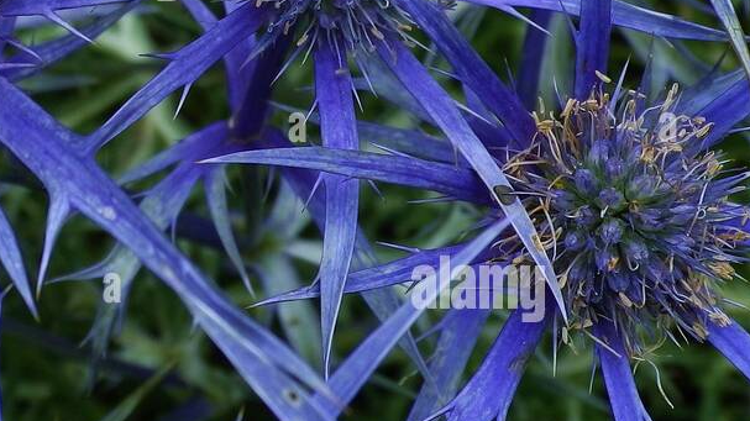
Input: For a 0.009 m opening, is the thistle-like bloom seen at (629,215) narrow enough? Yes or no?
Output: No
